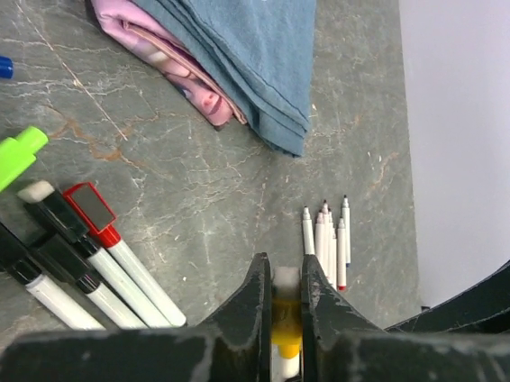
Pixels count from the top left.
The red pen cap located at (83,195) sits 16.5 centimeters from the camera.
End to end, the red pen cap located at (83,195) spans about 3.4 centimeters.
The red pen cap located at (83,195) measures 1.2 centimeters across.
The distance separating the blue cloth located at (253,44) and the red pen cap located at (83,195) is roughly 14.5 centimeters.
